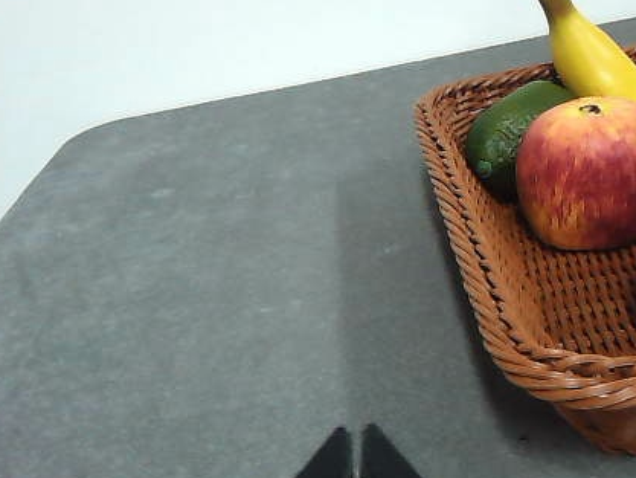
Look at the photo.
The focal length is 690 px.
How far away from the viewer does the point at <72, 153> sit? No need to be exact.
0.68m
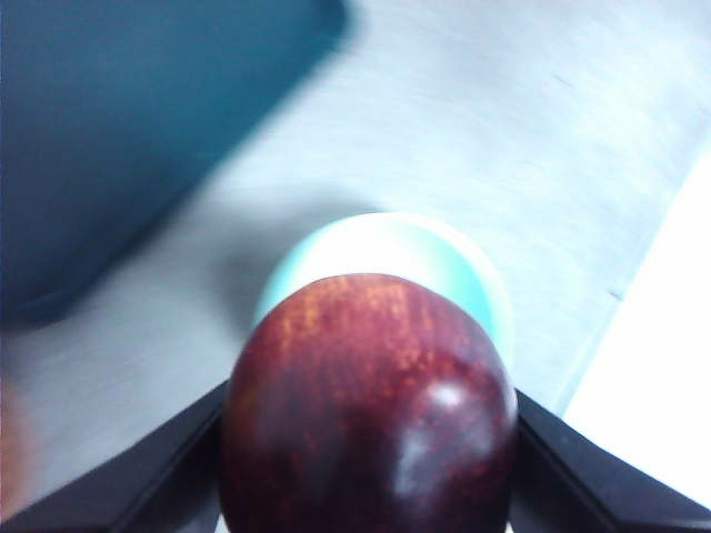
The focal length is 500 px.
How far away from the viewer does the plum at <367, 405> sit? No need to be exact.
0.08m
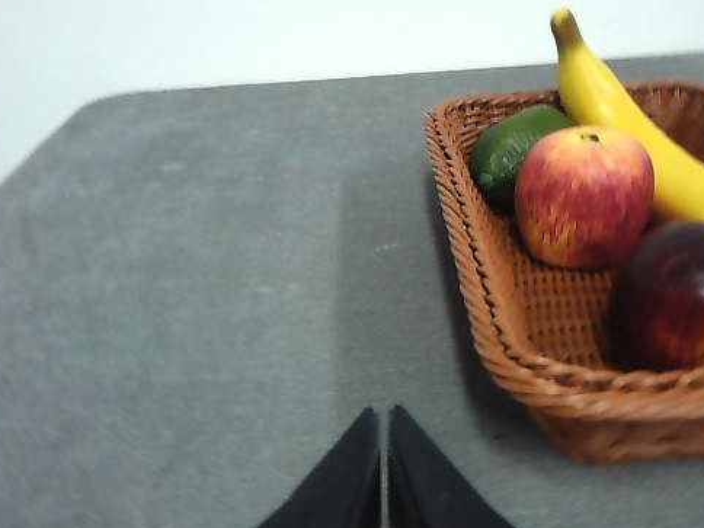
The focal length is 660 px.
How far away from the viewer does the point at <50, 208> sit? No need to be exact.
0.48m
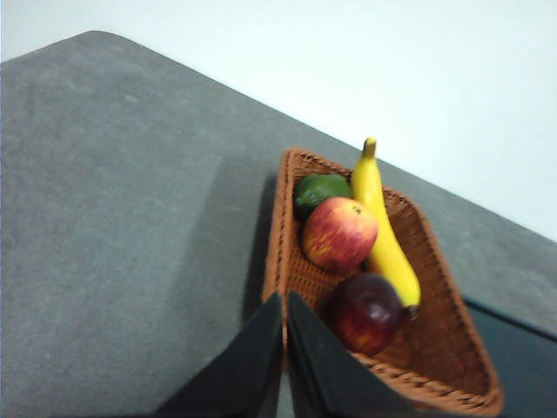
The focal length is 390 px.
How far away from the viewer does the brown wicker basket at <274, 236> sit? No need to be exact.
0.32m
